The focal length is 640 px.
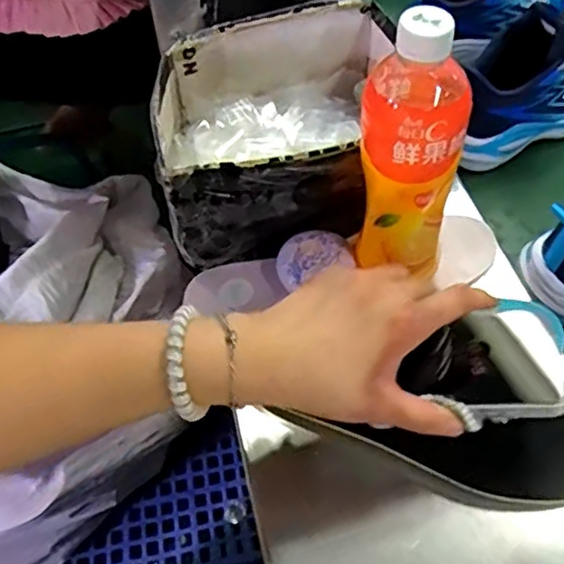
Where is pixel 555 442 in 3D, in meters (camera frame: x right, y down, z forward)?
(0.172, 0.099, 0.410)

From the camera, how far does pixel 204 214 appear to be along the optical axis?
46.1 cm

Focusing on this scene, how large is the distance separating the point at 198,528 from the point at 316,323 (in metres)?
0.817

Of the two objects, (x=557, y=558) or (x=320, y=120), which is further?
(x=320, y=120)

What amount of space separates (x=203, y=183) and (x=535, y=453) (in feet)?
0.908

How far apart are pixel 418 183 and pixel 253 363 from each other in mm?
151

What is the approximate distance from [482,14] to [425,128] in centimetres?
36.1

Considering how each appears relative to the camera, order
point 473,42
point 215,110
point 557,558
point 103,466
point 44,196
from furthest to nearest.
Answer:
1. point 44,196
2. point 103,466
3. point 473,42
4. point 215,110
5. point 557,558

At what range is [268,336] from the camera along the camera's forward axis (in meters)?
0.349

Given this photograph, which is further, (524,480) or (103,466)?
(103,466)

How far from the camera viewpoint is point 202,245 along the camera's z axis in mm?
490

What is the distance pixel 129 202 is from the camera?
1089 millimetres

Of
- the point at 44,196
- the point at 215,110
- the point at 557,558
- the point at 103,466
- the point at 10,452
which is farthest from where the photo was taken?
the point at 44,196

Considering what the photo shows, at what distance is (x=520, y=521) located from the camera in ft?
1.314

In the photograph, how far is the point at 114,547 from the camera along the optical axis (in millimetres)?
1057

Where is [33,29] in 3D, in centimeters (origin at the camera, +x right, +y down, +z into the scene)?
(-35.5, -36.4, 90.4)

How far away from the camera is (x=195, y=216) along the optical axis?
18.17 inches

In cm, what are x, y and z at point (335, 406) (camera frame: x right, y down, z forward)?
(2.9, 6.5, 34.9)

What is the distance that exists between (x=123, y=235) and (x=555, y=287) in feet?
2.509

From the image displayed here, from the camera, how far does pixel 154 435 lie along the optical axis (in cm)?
95.6

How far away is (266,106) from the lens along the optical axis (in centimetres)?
55.0

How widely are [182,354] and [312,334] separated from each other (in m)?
0.069

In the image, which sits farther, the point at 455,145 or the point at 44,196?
the point at 44,196
